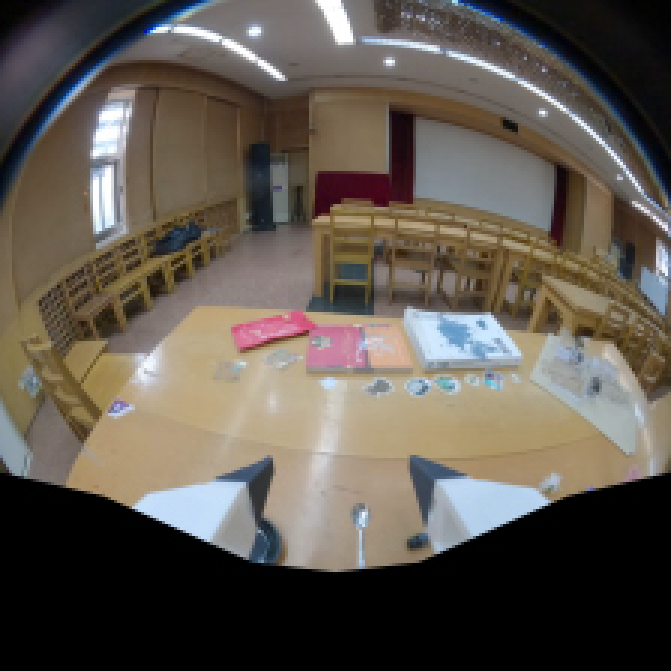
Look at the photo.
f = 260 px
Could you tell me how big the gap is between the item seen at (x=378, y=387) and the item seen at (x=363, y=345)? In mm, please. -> 25 millimetres
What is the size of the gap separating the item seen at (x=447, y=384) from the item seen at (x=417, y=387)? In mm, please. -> 12 millimetres
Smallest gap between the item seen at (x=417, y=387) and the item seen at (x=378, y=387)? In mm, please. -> 25 millimetres
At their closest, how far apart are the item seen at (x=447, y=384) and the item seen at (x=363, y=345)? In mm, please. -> 55 millimetres
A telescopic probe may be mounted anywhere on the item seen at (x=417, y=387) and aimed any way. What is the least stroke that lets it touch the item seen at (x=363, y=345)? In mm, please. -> 29 millimetres
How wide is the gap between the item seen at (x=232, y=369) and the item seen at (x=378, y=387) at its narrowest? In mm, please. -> 268 millimetres
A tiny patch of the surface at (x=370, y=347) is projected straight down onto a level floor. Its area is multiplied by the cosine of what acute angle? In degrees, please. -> 2°
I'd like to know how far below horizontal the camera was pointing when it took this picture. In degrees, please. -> 34°
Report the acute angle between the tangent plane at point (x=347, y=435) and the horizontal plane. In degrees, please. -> 0°
